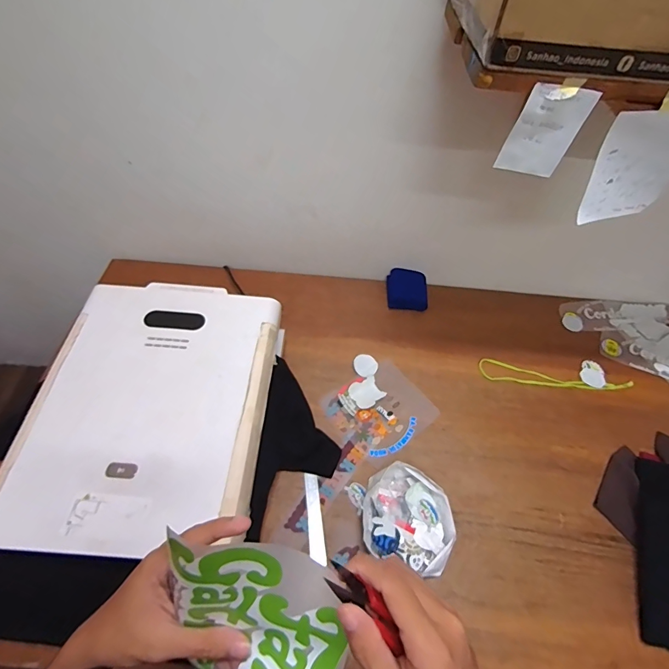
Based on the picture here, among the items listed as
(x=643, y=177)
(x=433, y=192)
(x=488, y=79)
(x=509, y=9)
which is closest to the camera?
(x=509, y=9)

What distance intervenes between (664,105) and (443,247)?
62.2cm

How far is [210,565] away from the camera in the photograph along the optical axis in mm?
254

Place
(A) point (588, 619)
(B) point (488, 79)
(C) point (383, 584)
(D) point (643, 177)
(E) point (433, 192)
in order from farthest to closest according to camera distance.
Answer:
(E) point (433, 192), (A) point (588, 619), (D) point (643, 177), (B) point (488, 79), (C) point (383, 584)

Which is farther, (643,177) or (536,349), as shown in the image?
(536,349)

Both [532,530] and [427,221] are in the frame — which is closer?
[532,530]

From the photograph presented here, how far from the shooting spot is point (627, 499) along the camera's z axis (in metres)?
0.813

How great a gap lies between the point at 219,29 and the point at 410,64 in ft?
1.201

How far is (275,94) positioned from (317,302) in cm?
49.8

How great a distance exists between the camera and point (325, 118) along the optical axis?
0.849m

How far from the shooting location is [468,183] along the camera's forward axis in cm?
93.9

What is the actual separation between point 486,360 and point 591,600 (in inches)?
20.32

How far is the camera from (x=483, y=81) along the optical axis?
0.448 m

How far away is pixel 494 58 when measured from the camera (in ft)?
1.384

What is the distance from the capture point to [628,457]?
2.837 ft

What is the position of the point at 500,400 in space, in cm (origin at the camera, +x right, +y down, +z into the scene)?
(40.3, 15.9, 95.2)

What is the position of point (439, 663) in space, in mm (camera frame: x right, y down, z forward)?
(60, 188, 224)

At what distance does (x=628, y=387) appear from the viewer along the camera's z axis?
97.2cm

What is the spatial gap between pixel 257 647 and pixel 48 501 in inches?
19.67

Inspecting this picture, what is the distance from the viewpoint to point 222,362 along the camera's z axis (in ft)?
2.467

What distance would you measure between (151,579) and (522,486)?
768 millimetres

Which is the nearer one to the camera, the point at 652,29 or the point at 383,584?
the point at 383,584

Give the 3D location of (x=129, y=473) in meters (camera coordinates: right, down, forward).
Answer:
(-0.332, 0.226, 0.636)
